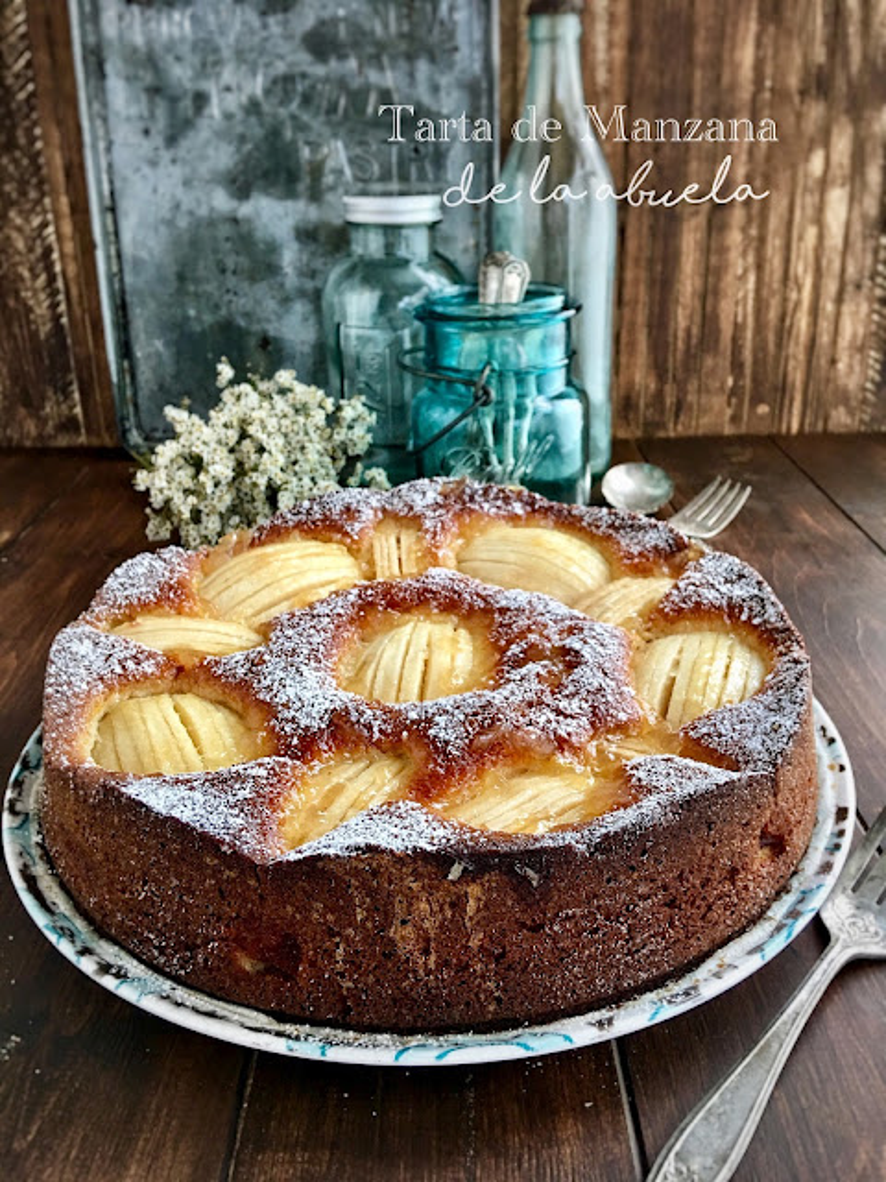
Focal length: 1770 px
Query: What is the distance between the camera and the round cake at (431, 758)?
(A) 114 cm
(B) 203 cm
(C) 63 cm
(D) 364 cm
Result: (C)
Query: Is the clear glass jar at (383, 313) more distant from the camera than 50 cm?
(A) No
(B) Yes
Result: (B)
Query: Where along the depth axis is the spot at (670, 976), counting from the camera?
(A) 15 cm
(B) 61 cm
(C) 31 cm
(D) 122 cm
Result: (B)
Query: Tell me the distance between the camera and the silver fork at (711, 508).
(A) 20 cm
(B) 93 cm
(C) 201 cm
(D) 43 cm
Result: (B)
